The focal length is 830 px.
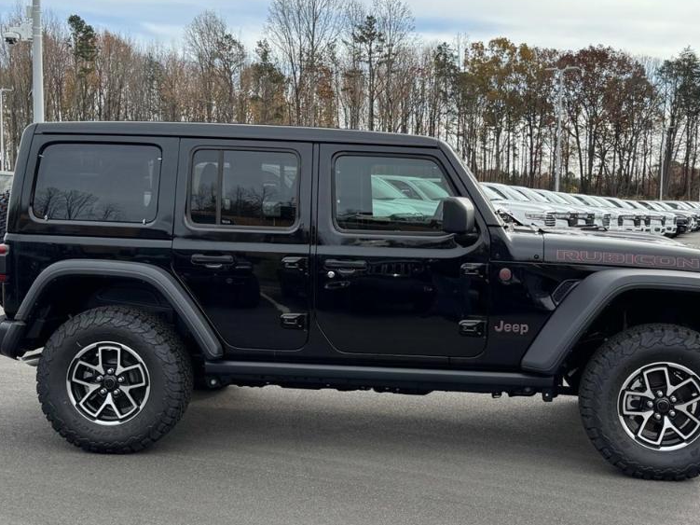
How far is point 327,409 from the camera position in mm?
6130

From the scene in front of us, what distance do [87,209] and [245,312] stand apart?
1.18 metres

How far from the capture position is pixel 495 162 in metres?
74.4

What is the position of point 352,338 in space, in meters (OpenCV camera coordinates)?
(0.02, 0.46, 4.93)

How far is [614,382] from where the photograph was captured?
4587 mm

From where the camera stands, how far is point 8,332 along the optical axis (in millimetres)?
5205

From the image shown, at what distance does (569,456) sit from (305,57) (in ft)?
122

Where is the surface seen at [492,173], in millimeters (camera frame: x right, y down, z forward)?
(12911, -8012, 74675)

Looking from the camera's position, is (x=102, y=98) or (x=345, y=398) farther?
(x=102, y=98)

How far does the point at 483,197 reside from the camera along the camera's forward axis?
4919 mm

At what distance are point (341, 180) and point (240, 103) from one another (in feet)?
154

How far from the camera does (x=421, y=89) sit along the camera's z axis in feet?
197

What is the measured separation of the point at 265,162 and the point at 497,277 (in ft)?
5.09

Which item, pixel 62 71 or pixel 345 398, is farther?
pixel 62 71

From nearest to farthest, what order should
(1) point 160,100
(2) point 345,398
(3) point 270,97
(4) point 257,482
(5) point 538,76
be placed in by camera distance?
(4) point 257,482 < (2) point 345,398 < (3) point 270,97 < (1) point 160,100 < (5) point 538,76

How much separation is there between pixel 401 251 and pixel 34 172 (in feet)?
7.63

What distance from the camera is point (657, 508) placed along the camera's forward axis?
420 centimetres

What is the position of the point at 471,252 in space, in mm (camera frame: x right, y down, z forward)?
(708, -60, 4813)

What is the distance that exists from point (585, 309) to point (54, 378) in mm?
3151

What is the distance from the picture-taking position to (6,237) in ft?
17.3

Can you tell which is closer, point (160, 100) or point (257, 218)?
point (257, 218)

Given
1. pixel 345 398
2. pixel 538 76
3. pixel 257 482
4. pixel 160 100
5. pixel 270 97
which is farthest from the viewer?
pixel 538 76

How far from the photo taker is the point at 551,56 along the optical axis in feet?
249
